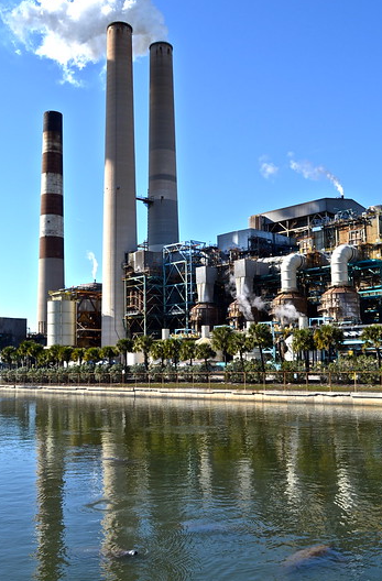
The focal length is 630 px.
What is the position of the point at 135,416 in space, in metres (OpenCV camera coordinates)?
(-5.02, 11.57, 57.67)

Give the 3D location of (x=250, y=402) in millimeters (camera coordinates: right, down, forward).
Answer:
(6118, 11542, 64627)

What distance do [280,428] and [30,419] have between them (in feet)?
84.6

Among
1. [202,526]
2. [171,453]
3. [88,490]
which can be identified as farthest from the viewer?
[171,453]

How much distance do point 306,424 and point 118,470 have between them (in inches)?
770

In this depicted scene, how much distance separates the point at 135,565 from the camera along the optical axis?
52.8ft

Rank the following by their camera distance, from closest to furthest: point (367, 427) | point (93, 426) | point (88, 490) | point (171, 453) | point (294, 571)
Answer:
point (294, 571), point (88, 490), point (171, 453), point (367, 427), point (93, 426)

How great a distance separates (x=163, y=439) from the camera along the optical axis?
40129mm

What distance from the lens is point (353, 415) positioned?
163 ft

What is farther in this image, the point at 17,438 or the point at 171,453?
the point at 17,438

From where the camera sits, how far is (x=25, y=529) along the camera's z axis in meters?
19.8

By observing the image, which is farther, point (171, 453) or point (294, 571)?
point (171, 453)

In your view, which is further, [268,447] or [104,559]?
[268,447]

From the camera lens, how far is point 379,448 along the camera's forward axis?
33.3m

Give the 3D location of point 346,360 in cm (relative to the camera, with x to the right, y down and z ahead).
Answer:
(1749, 793, 7057)

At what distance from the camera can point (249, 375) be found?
7300cm

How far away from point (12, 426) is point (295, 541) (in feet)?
130

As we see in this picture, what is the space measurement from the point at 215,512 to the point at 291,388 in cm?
4392

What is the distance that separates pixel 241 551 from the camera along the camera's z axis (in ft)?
55.5

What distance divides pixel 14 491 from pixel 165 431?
19.6 metres

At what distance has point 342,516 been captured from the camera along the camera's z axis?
19.8 meters

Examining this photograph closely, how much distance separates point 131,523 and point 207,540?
10.1ft

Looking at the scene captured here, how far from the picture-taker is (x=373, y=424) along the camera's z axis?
4372 cm
